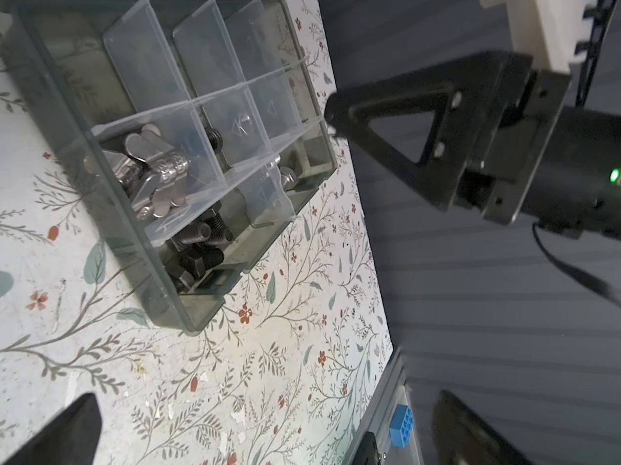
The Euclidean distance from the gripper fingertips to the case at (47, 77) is 17.9 cm.
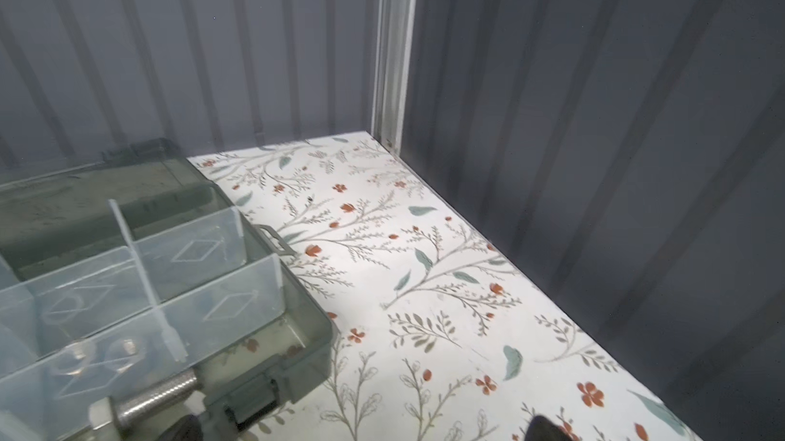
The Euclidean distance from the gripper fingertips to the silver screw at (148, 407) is 15.2 cm.
